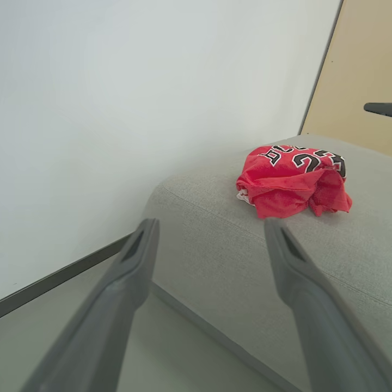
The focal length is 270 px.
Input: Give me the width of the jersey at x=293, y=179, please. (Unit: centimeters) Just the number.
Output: 11.9
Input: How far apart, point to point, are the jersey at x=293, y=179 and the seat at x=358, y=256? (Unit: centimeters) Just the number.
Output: 15.3
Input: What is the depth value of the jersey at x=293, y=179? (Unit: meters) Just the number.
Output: 0.425
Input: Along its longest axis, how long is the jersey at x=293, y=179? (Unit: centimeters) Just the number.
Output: 18.2
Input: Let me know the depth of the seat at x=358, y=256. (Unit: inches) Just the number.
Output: 16.0
